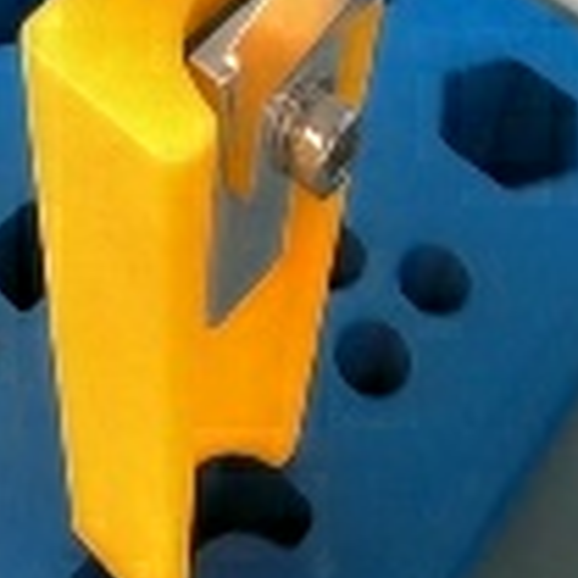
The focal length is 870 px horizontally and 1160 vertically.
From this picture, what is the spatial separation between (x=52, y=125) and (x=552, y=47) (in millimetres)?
202

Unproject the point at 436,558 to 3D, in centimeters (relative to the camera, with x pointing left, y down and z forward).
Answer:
(-3.1, 4.4, 19.2)

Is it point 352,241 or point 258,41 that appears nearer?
point 258,41

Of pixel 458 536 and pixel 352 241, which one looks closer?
pixel 458 536

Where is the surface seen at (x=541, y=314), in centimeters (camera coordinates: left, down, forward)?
(-6.2, 0.5, 23.1)

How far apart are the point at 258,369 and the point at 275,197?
4.9 cm

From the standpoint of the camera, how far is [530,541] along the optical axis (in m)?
0.256

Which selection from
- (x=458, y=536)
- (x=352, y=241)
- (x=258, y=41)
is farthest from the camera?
(x=352, y=241)

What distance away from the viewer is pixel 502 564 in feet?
0.823

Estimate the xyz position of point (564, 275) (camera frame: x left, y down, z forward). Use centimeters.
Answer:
(-6.9, -0.2, 23.8)

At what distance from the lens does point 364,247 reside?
0.775 feet

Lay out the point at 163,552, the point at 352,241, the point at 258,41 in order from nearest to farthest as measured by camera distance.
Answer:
the point at 258,41 → the point at 163,552 → the point at 352,241

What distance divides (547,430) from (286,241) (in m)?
0.093

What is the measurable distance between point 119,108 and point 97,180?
0.011 meters

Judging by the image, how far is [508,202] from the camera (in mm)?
249

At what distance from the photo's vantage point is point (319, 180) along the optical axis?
12.1 centimetres

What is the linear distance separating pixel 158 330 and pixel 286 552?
0.073m

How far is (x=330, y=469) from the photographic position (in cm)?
20.0

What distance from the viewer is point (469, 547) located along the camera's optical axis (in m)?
0.196

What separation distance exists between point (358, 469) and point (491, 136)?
0.409ft

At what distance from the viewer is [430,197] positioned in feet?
0.812

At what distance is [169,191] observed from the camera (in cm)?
11.4
